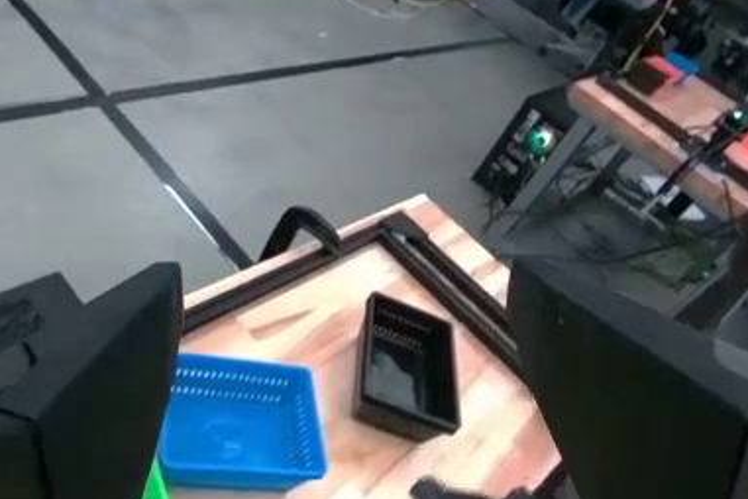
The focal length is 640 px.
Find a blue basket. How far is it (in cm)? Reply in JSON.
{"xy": [244, 441], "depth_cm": 63.0}
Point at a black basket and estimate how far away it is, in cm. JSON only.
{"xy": [405, 366], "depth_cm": 79.0}
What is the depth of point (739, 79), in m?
3.200
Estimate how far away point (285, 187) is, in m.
2.517
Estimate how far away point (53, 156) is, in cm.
214.3
